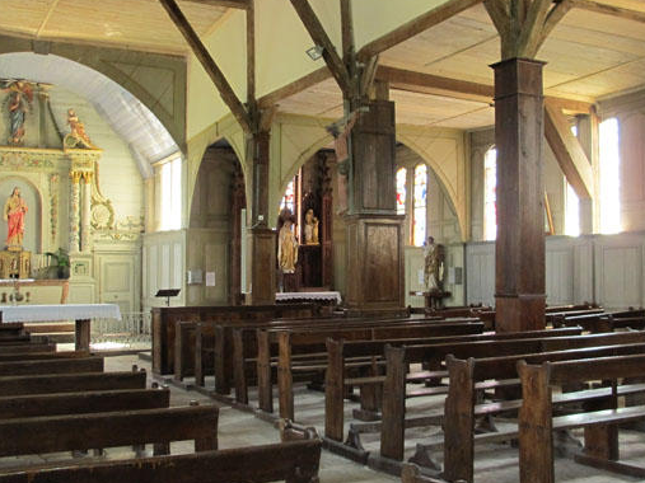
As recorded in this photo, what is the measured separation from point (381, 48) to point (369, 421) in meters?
4.83

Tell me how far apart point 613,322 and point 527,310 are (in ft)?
7.24

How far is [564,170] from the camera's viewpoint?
12359mm

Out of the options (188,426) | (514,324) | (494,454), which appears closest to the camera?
(188,426)

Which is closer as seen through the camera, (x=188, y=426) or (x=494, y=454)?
(x=188, y=426)

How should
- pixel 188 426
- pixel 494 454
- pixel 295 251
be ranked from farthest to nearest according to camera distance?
pixel 295 251
pixel 494 454
pixel 188 426

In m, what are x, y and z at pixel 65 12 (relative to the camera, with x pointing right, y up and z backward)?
(-4.64, 4.14, -13.82)

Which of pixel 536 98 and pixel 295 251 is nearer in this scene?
pixel 536 98

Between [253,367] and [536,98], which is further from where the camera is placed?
[253,367]

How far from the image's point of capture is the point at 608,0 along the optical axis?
798 centimetres

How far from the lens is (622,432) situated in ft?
20.5

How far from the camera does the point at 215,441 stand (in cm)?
323

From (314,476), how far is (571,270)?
37.0ft

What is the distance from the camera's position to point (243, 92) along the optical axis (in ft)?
44.9

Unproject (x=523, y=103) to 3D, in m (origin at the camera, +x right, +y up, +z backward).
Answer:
(1.80, 1.23, -6.92)

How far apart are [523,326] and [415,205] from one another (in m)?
10.9

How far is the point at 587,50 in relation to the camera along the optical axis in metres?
9.99

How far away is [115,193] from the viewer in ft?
62.4

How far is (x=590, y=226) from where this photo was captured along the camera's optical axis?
1259cm

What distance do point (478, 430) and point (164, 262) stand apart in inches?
487

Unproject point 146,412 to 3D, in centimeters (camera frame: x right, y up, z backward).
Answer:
(-70, -68, -308)

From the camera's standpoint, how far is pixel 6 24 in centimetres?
1446

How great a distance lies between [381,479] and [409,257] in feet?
41.1
